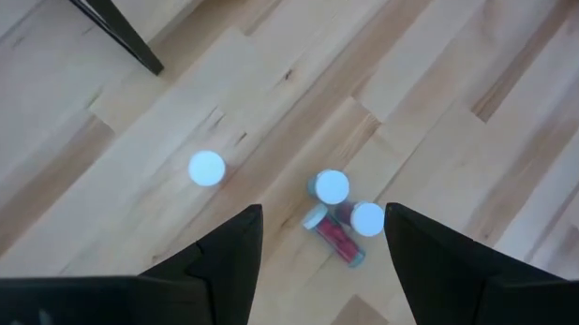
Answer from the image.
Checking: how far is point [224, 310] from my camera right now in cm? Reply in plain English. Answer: Point [224, 310] lies at roughly 6.7 centimeters from the camera.
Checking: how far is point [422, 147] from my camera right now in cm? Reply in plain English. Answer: Point [422, 147] lies at roughly 31.2 centimeters from the camera.
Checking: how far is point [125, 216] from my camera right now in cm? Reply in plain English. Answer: Point [125, 216] lies at roughly 27.2 centimeters from the camera.
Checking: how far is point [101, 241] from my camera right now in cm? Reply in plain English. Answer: Point [101, 241] lies at roughly 26.9 centimeters from the camera.
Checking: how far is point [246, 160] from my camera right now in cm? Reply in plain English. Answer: Point [246, 160] lies at roughly 28.9 centimeters from the camera.
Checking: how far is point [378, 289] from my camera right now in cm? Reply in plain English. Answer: Point [378, 289] lies at roughly 29.5 centimeters from the camera.
